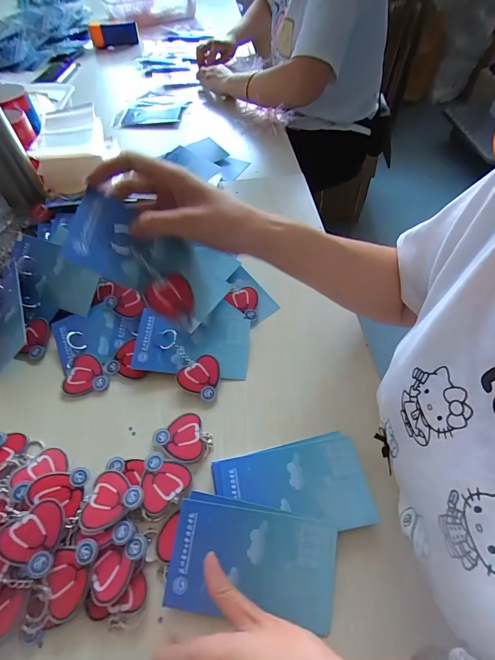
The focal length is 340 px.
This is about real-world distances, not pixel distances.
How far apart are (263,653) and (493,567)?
145mm

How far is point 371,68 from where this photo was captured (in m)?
0.934

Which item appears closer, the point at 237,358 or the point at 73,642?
the point at 73,642

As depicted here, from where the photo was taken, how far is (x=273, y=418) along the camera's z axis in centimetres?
38.8

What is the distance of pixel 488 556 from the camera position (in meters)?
0.196

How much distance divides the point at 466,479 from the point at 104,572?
293 mm

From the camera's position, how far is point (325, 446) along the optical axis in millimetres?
347

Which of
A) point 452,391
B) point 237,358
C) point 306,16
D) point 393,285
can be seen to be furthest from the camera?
point 306,16

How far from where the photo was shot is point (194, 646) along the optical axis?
0.718ft

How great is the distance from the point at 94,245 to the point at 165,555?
0.896ft

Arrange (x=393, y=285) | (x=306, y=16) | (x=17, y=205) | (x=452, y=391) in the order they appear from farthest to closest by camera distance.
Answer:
(x=306, y=16), (x=17, y=205), (x=393, y=285), (x=452, y=391)

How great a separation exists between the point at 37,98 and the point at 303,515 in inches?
43.96

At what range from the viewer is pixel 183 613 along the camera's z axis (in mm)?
283

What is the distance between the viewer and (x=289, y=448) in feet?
1.142

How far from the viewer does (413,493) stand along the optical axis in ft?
0.871

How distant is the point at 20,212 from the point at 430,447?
0.680 m

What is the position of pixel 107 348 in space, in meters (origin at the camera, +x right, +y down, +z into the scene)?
(-0.175, 0.023, 0.432)

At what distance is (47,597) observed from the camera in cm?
28.3

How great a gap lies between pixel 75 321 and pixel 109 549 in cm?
27.1

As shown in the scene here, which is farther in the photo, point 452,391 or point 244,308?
point 244,308

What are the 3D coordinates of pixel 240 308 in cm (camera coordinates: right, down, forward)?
(-0.9, -2.9, 45.6)

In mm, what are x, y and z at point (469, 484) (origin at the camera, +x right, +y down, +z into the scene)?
(138, 97, 215)

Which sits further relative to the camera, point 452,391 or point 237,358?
point 237,358
